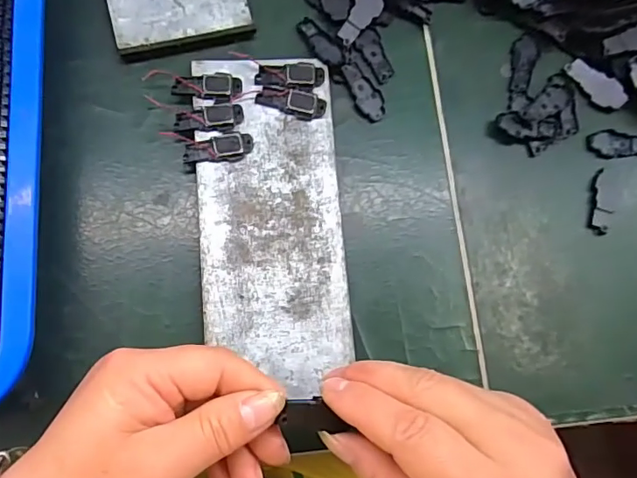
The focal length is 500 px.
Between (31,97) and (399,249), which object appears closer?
(31,97)

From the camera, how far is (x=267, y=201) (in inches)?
11.05

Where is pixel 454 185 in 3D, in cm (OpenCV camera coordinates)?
(7.7, -3.0, 31.7)

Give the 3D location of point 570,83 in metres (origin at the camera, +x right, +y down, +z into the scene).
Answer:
(0.148, -0.091, 0.346)

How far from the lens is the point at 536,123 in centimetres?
33.0

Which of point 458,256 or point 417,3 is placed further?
point 417,3

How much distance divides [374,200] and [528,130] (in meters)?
0.102

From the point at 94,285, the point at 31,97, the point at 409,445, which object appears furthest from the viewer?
the point at 94,285

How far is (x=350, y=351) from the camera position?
267mm

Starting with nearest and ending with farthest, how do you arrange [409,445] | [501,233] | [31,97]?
[409,445], [31,97], [501,233]

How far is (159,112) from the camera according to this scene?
28.6cm

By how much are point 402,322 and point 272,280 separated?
0.076 meters

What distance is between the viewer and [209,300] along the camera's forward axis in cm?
25.8

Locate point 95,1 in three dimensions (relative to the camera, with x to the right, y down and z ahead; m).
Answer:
(-0.133, -0.141, 0.295)

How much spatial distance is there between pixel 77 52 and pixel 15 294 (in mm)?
157

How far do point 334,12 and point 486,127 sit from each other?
0.114 meters

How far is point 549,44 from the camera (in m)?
0.351

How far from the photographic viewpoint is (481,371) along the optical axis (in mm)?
291

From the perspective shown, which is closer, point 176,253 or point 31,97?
point 31,97

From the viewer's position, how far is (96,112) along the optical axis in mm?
280

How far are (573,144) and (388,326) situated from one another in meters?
0.161

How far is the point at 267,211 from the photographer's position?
279 millimetres

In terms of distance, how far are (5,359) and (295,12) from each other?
25.4cm
